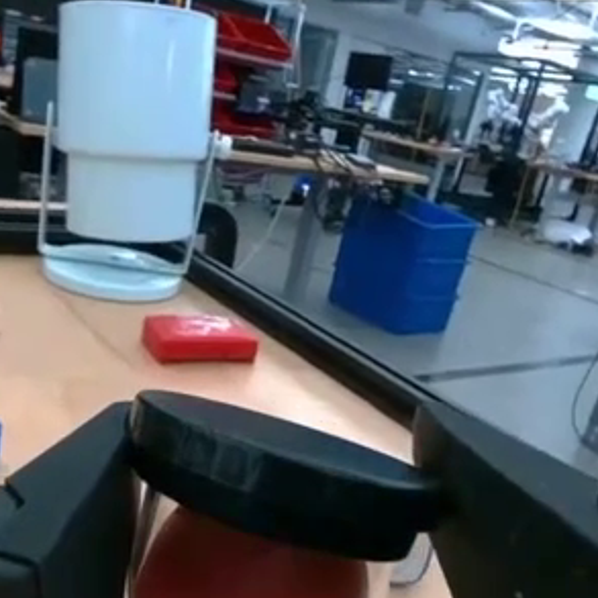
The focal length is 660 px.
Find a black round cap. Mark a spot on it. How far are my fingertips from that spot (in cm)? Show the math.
Where the fingertips would meet: pixel (278, 426), depth: about 10.9 cm
Black round cap: pixel (270, 480), depth: about 7.9 cm
Ahead = object depth - fingertip depth = 7.9 - 10.9 = -3.0 cm
Right of the fingertips: about -0.4 cm
Down from the fingertips: about 0.1 cm
Straight-line distance = sqrt(ahead^2 + right^2 + down^2) = sqrt((-3.0)^2 + (-0.4)^2 + 0.1^2) = 3.0 cm
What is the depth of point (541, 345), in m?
3.331
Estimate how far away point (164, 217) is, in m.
0.455
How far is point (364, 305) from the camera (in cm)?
320.4
